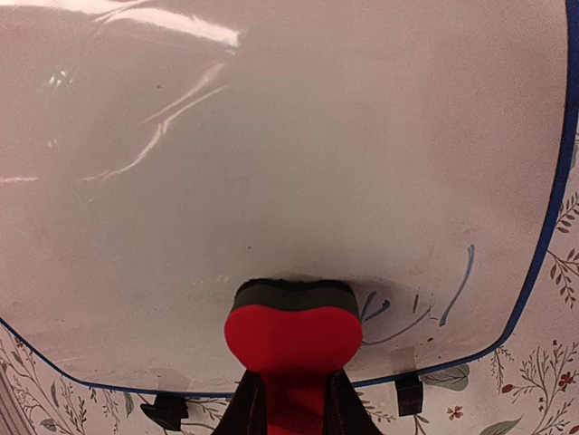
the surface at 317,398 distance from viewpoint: 8.4 centimeters
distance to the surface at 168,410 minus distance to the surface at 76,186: 8.1 centimeters
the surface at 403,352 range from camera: 12.2 centimeters
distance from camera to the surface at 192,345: 11.9 centimeters
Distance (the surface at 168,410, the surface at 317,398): 12.9 centimeters
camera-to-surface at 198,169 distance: 7.3 centimeters
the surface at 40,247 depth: 9.1 centimeters
